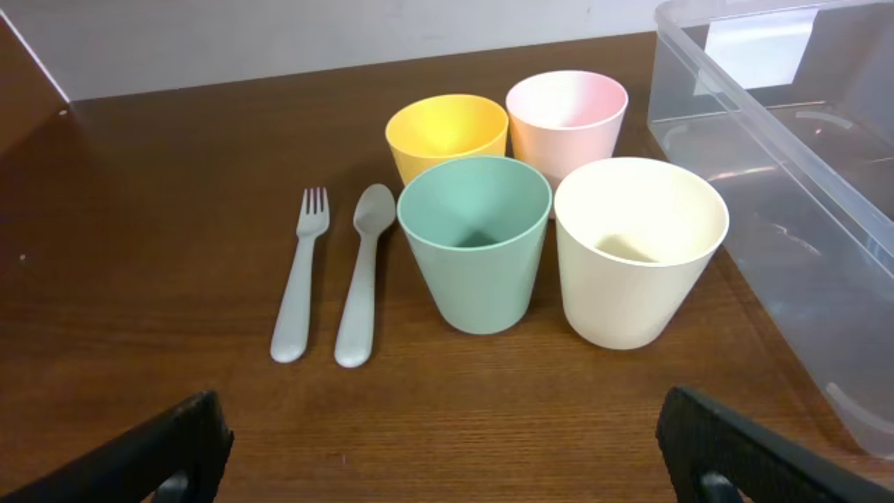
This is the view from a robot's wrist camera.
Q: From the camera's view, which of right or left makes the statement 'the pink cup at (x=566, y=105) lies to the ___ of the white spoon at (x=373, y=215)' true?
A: right
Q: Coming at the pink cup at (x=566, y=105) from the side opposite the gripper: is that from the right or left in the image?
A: right
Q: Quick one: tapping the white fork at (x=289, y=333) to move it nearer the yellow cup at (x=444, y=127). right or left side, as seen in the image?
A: left
